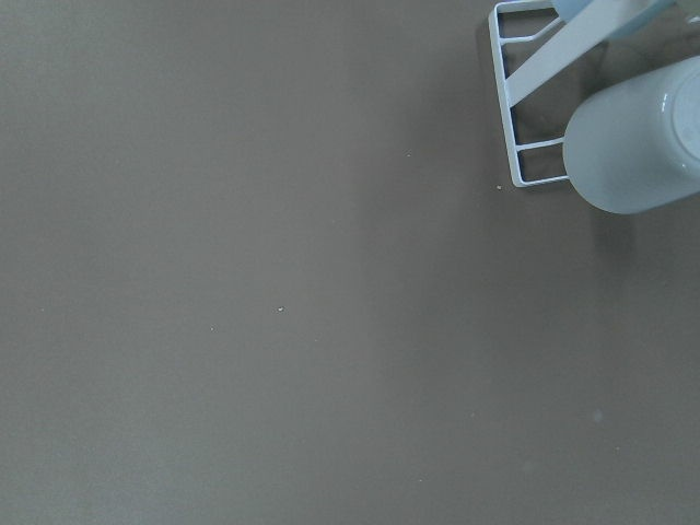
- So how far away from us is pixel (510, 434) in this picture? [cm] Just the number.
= 38.1
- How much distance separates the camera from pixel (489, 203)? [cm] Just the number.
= 37.8
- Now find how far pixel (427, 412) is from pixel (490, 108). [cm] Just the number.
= 23.0
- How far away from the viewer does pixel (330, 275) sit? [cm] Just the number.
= 37.2
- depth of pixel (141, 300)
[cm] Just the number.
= 36.4
